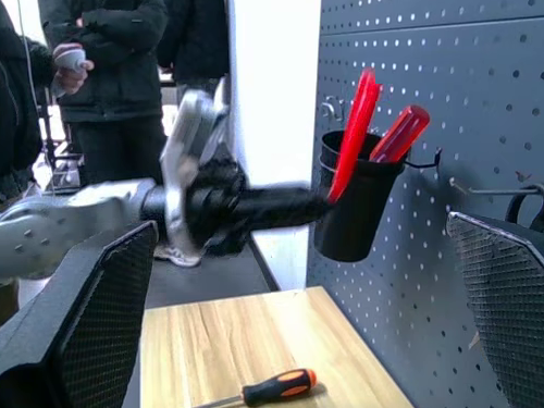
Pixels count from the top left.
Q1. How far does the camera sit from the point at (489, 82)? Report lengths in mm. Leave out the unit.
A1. 331

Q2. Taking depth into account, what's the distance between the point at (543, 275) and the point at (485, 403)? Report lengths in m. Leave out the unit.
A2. 0.365

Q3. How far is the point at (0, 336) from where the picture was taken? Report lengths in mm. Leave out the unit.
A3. 60

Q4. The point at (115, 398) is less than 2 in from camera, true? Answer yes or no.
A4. no

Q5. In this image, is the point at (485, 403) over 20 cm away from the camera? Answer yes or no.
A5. yes

